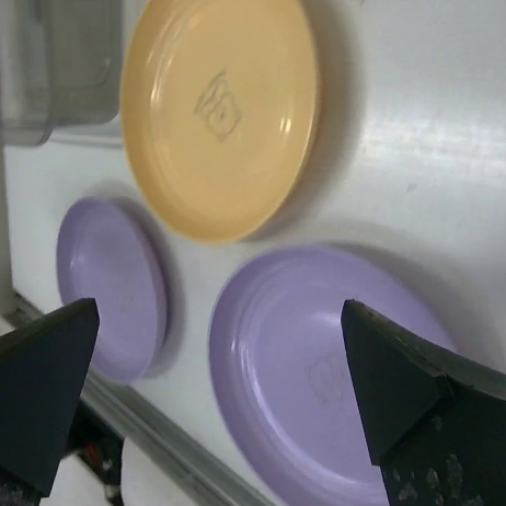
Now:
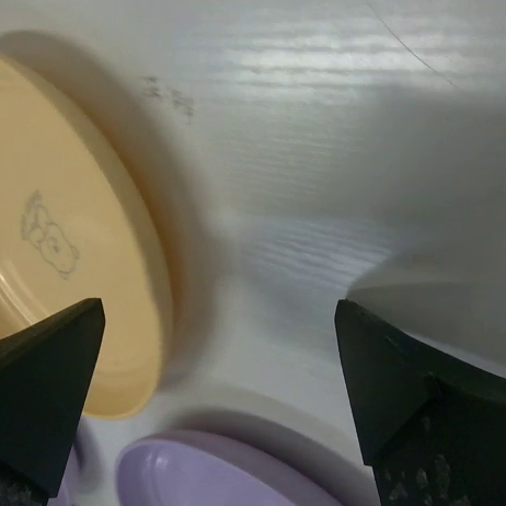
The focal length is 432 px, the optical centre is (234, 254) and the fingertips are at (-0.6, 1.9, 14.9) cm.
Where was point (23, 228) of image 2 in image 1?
[199, 103]
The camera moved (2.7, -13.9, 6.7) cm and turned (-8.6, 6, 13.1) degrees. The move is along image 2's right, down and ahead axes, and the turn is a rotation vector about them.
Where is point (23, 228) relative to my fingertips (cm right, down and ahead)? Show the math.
Same point in image 1: (199, 103)
Lens distortion: small
Corrected for the turn = (199, 103) rotated by (8.6, -6, -13.1) degrees = (105, 41)
Parallax in y = 41 − 228 = -187 px
Pixels from centre = 41 − 254 = -213 px
Depth = (focal length × move down − pixels from centre × move ahead) / parallax = (432 × (-13.9) − (-213) × 6.7) / (-187) = (-6004.8 − (-1427.1)) / (-187) = -4577.7 / (-187) = 24.5 cm
Right of the camera = (x − centre x) × depth / focal length = (23 − 234) × 24.5 / 432 = -12.0 cm
Down from the camera = (y − centre y) × depth / focal length = (228 − 254) × 24.5 / 432 = -1.5 cm
Offset = (right, down, depth) − fingertips = (-12.0, -1.5, 24.5) − (-0.6, 1.9, 14.9) = (-11.4, -3.4, 9.6) cm
Between the fingers? no
